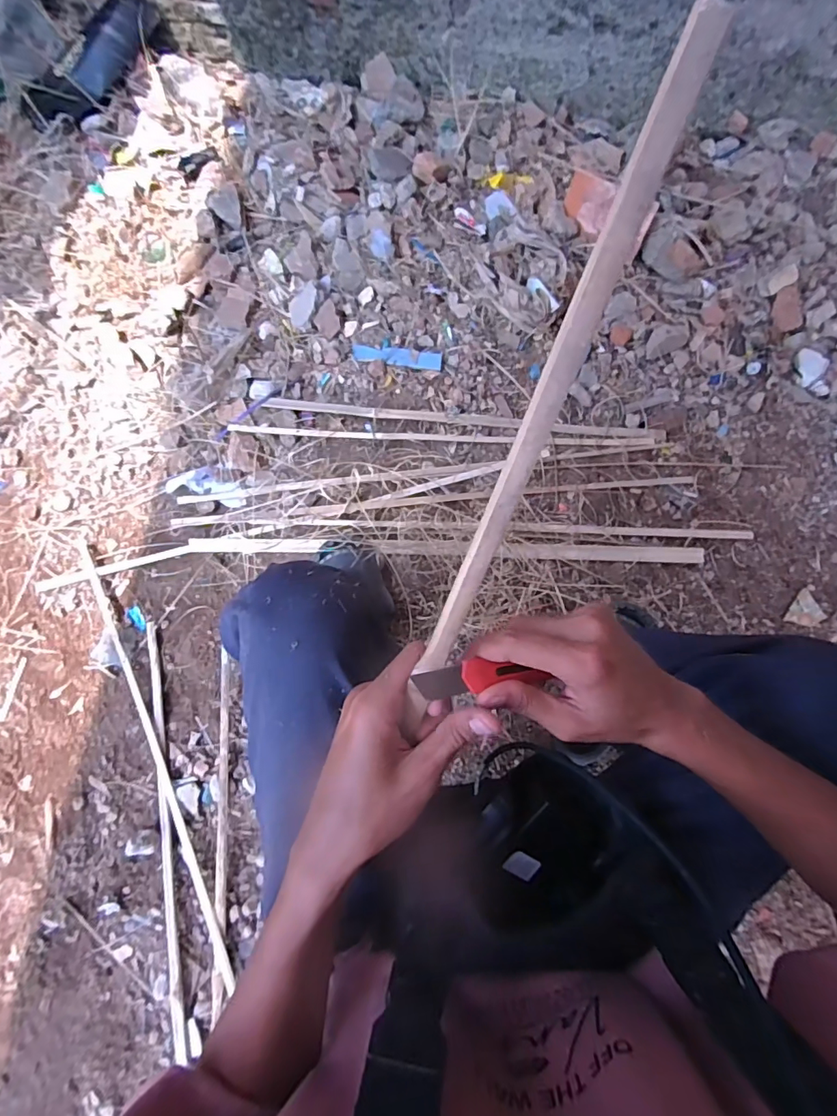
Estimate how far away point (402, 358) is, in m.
1.072
